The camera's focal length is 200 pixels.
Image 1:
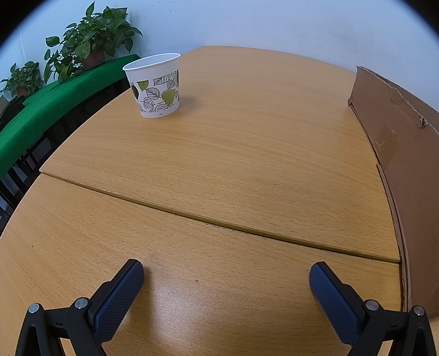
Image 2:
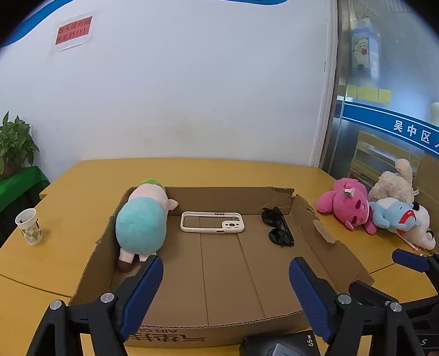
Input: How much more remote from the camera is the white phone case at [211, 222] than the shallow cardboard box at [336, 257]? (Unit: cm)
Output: Depth difference is 14.7 cm.
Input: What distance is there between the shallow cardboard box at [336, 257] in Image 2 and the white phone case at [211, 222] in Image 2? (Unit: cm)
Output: About 29.2 cm apart.
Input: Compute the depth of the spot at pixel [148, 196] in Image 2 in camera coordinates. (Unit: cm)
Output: It's roughly 36.0 cm from the lens.
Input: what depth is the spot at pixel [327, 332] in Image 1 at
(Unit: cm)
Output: The spot at pixel [327, 332] in Image 1 sits about 7.4 cm away.
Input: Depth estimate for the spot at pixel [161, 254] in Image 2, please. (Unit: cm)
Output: I'd say 34.8 cm.
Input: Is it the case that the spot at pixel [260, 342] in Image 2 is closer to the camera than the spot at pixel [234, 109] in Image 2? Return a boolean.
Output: True
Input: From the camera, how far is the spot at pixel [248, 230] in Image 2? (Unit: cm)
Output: Close to 44.4 cm.
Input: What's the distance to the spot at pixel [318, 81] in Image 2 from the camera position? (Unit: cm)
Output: It's roughly 88.5 cm from the lens.
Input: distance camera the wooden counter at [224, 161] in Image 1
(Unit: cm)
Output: Maybe 16.9 cm.
